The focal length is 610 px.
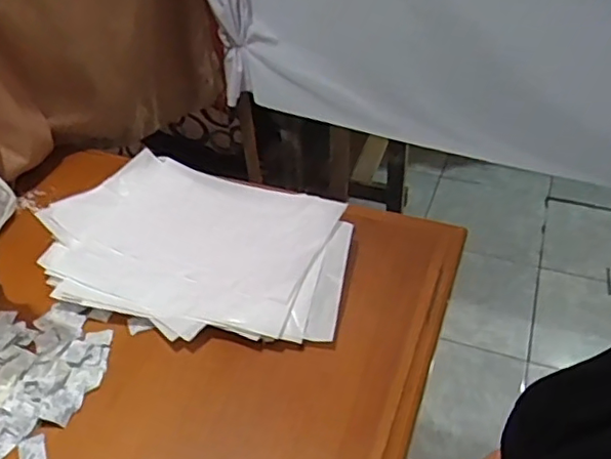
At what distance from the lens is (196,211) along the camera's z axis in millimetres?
1001

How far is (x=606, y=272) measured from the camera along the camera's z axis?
2070 millimetres

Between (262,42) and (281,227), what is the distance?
21.44 inches

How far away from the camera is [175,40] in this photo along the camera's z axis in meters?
1.34

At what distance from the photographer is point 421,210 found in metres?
2.21

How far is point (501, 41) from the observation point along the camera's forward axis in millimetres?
1174

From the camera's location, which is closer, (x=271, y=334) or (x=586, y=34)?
(x=271, y=334)

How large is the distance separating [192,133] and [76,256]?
1407 millimetres

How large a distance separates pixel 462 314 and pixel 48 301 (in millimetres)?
1308

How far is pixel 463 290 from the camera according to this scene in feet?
6.36

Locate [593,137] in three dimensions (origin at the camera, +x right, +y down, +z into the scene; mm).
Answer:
(677, -216, 1434)

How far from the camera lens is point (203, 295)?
0.83m

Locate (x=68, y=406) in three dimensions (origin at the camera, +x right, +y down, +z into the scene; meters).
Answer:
(-0.284, 0.212, 0.730)

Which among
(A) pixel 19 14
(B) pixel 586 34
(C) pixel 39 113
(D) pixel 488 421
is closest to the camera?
(A) pixel 19 14

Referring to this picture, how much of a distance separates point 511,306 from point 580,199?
678 mm

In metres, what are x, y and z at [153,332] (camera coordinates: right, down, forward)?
(-0.203, 0.137, 0.811)

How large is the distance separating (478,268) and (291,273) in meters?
1.31

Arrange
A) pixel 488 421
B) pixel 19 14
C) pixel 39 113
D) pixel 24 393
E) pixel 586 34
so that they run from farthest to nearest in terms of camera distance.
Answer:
1. pixel 488 421
2. pixel 586 34
3. pixel 39 113
4. pixel 19 14
5. pixel 24 393

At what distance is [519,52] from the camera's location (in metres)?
1.19

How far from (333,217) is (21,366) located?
47.8 centimetres

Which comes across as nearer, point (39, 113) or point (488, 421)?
point (39, 113)

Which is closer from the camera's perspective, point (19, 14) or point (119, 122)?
point (19, 14)

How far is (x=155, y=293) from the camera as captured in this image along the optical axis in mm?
833
